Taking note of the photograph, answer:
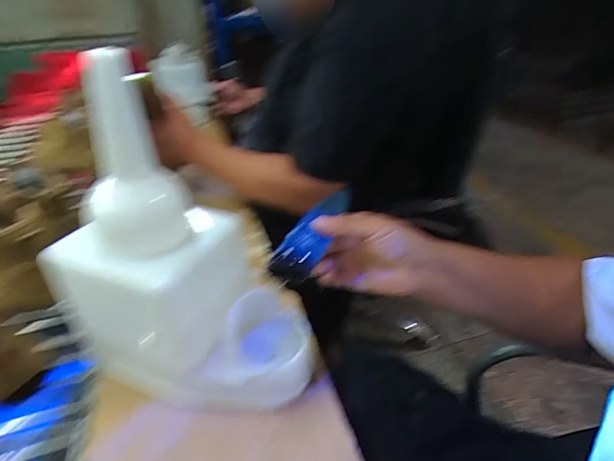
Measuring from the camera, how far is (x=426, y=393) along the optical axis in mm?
570

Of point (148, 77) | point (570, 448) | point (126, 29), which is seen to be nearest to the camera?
point (570, 448)

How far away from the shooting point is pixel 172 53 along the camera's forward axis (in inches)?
48.71

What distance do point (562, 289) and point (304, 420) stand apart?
11.36 inches

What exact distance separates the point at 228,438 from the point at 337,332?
0.946 metres

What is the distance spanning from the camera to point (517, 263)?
37.7 cm

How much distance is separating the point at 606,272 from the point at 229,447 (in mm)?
382

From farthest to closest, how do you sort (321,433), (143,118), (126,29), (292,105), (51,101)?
(51,101) > (126,29) > (292,105) > (321,433) > (143,118)

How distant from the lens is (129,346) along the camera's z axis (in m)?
0.410

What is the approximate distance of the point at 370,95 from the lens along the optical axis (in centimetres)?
93.6

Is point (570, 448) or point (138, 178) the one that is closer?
point (138, 178)

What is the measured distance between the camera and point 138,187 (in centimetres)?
35.4

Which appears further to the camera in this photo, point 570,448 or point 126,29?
point 126,29

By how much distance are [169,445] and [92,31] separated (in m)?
1.664

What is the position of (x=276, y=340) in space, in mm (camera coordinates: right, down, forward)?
(-33, 120, 406)

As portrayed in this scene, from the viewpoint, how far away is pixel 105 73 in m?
0.286

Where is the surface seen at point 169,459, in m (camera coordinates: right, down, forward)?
(-0.125, 0.208, 0.339)

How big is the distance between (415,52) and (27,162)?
1.172 meters

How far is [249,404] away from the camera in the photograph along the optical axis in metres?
0.378

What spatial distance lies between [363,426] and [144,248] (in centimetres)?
38.2

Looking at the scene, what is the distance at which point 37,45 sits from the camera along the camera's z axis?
140.0cm

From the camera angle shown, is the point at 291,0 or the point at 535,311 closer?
the point at 535,311

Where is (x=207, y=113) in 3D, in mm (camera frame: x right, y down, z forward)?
(-331, -390, 1239)
